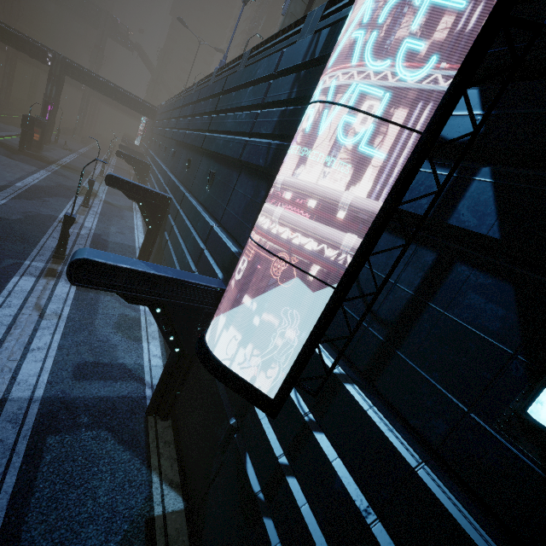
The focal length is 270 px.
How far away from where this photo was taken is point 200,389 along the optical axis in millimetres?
8000

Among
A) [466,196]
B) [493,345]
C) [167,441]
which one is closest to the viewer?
[493,345]

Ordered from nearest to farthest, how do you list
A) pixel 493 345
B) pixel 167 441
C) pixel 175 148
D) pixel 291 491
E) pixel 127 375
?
pixel 493 345 < pixel 291 491 < pixel 167 441 < pixel 127 375 < pixel 175 148

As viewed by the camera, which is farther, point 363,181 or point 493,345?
point 363,181

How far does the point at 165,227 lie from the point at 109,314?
689cm

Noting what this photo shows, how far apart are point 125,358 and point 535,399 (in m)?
11.4

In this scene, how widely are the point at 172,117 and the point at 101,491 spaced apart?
94.9ft

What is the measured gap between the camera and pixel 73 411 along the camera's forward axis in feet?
25.5

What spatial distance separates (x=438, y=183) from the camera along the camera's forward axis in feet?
10.9

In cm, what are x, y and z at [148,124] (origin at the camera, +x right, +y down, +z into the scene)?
(-2551, -3038, 5572)

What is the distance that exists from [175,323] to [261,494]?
4332 millimetres

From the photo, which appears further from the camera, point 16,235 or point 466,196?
point 16,235

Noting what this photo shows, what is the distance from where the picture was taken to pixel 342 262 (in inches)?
186

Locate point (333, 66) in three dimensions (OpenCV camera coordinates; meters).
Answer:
(1.33, -4.54, 6.02)

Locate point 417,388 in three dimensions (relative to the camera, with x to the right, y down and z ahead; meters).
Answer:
(1.74, 1.39, 3.29)

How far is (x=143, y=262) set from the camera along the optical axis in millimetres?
6766

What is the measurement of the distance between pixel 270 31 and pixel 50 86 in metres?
39.3

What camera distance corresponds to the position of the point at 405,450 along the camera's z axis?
3074 mm

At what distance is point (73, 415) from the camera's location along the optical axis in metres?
7.68

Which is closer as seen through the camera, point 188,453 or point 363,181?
point 363,181

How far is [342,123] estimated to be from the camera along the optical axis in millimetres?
5293

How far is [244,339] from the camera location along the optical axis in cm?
631

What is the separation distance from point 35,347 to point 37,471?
4.34m
